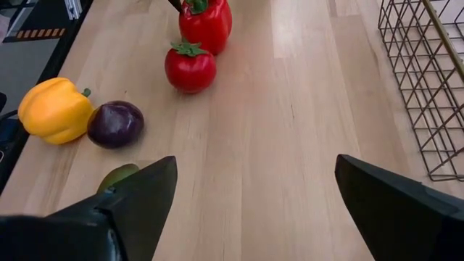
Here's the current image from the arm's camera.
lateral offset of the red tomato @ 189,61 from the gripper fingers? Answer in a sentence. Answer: The lateral move that lines the hand up with the red tomato @ 189,61 is 2.5 inches left.
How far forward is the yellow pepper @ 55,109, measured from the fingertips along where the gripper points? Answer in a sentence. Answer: Depth-wise, along the approach, the yellow pepper @ 55,109 lies in front of the fingers by 7.4 inches.
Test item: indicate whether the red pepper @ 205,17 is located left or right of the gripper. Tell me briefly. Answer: The red pepper @ 205,17 lies to the gripper's left.
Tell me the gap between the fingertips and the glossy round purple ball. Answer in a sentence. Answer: Right now, the glossy round purple ball is 9.4 inches from the gripper tips.
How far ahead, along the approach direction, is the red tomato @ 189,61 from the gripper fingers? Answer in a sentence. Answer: Measured along the approach axis, the fingertips are short of the red tomato @ 189,61 by 8.7 inches.
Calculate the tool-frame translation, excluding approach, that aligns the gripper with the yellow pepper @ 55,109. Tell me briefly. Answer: Move the gripper 9.1 inches left and 0.9 inches down.
